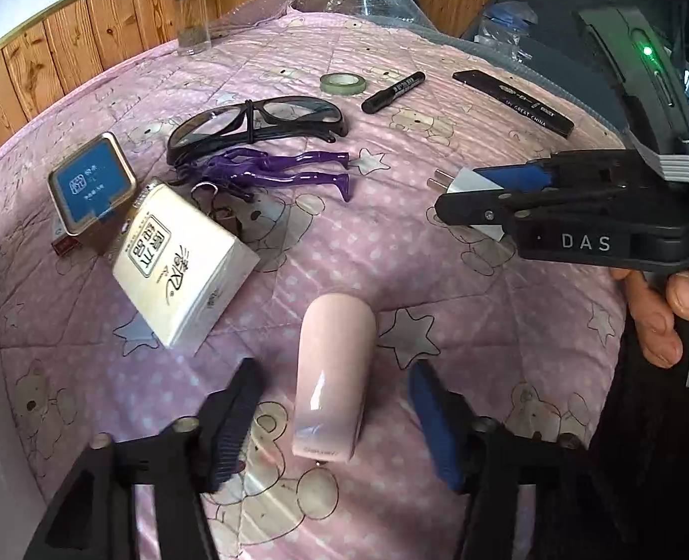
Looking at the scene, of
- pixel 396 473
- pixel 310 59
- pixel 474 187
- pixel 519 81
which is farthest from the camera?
pixel 519 81

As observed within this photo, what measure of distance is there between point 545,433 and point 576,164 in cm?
15.1

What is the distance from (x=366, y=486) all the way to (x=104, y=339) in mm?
142

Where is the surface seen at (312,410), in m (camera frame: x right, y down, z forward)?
(-0.010, 0.042, 0.093)

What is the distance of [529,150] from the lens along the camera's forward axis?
0.791 feet

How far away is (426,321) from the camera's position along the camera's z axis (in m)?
0.138

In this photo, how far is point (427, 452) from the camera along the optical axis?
0.346 ft

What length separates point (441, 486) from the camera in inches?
3.83

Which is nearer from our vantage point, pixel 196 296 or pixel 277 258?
pixel 196 296

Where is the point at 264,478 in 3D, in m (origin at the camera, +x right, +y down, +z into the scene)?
(-0.030, 0.075, 0.097)

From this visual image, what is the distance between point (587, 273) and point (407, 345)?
0.144 m

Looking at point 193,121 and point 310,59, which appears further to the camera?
point 310,59

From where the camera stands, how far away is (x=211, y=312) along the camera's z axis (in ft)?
0.391

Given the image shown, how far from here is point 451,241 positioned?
16.6cm

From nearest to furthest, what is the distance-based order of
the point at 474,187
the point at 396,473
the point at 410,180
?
the point at 396,473
the point at 474,187
the point at 410,180

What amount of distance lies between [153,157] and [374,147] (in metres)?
0.179

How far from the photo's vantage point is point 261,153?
0.632 ft

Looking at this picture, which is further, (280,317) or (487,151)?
(487,151)

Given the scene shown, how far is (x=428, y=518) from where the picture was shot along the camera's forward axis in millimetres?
90

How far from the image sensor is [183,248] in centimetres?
11.1

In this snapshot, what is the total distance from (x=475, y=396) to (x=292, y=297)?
0.095 metres

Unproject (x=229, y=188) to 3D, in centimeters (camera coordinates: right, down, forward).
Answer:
(-7.0, -5.6, 17.2)

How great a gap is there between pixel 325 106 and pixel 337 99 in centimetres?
4.7
